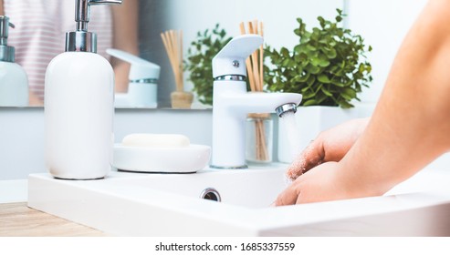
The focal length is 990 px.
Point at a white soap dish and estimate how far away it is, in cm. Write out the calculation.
Location: (161, 158)
Opposite edges: (113, 159), (208, 158)
Apparent size = sqrt((208 - 113)^2 + (159 - 158)^2) = 95 px
Physical size ≈ 12.3 cm
Distance from the camera = focal length * physical size / apparent size = 990 * 12.3 / 95 = 128.2 cm
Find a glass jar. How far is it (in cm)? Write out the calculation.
Location: (259, 137)
Opposite edges: (258, 162), (259, 114)
Apparent size = sqrt((259 - 258)^2 + (162 - 114)^2) = 48 px
Physical size ≈ 7.4 cm
Distance from the camera = focal length * physical size / apparent size = 990 * 7.4 / 48 = 152.6 cm
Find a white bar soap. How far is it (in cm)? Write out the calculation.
Location: (156, 140)
Opposite edges: (122, 140), (189, 141)
Apparent size = sqrt((189 - 122)^2 + (141 - 140)^2) = 67 px
Physical size ≈ 8.7 cm
Distance from the camera = focal length * physical size / apparent size = 990 * 8.7 / 67 = 128.6 cm
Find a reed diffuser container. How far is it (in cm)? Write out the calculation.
Location: (257, 120)
Opposite edges: (254, 22), (259, 162)
Apparent size = sqrt((259 - 254)^2 + (162 - 22)^2) = 140 px
Physical size ≈ 21.6 cm
Distance from the camera = focal length * physical size / apparent size = 990 * 21.6 / 140 = 152.7 cm
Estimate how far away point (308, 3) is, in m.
1.682
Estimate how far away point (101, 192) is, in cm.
109.2
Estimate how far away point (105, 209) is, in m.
1.080
